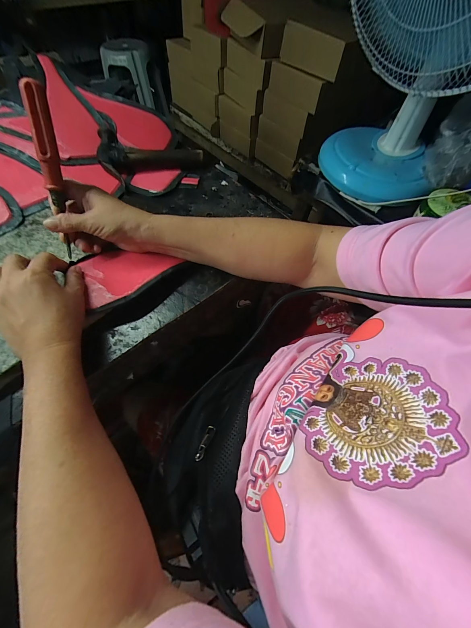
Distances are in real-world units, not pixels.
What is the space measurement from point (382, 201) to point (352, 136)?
21.9 cm

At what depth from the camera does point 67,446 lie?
0.189 m

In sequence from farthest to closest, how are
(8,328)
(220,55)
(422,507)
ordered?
(220,55)
(8,328)
(422,507)

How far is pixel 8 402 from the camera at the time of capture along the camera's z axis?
0.259 meters

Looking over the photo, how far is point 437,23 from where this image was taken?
14.40 inches

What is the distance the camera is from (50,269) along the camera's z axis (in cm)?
26.8

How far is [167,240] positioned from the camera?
1.030 feet

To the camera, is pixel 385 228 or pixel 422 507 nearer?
pixel 422 507

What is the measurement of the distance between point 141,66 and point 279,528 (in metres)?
2.131

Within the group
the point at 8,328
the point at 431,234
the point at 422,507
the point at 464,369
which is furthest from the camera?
the point at 8,328

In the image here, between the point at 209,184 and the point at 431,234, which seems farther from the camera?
the point at 209,184

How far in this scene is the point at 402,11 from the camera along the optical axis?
0.389 m

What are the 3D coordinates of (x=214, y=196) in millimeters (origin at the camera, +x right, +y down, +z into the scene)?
(-37, -207, 444)

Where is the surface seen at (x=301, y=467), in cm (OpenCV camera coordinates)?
(4.6, 10.6, 17.4)

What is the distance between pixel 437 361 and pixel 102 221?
0.352 m

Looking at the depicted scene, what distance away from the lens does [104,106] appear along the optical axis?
0.481 metres

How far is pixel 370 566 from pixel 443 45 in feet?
2.147

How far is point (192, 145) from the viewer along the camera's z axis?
1.237 metres

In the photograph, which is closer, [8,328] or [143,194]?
[8,328]

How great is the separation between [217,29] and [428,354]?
1185 mm

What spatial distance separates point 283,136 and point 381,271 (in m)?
0.830

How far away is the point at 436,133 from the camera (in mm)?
597

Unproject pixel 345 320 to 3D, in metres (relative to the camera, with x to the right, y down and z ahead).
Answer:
(0.211, 0.012, 0.485)
